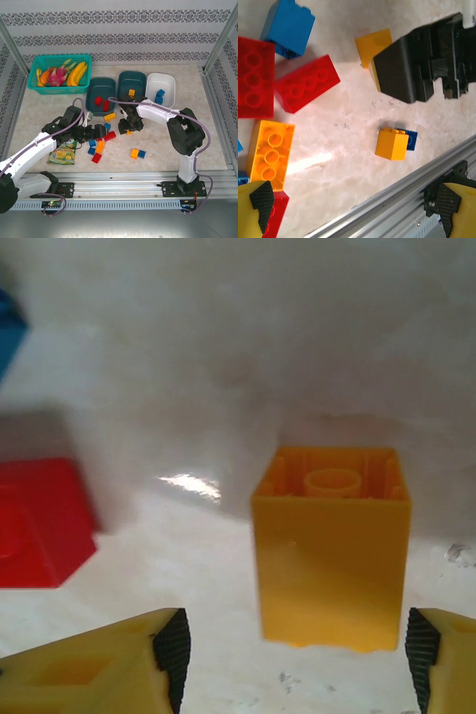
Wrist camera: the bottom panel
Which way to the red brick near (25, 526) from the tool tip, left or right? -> Left
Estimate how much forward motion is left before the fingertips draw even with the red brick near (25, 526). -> Approximately 16 millimetres
